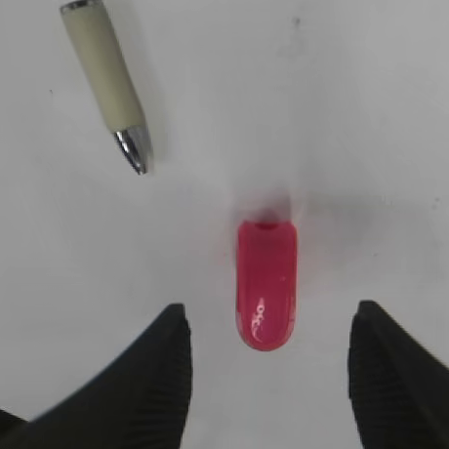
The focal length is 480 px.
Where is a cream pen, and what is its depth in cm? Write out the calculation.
Pixel: (106, 78)
Opposite edges: (94, 93), (131, 78)
Size in the image = √((131 - 94)² + (93 - 78)²) = 40 px
Real size ≈ 1.3 cm
Distance = focal length × real size / size in the image = 480 × 1.3 / 40 = 15.6 cm
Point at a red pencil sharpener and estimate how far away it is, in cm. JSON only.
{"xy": [267, 282], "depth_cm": 14.9}
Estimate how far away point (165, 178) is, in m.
0.172
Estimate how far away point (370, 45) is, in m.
0.159
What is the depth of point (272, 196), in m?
0.175
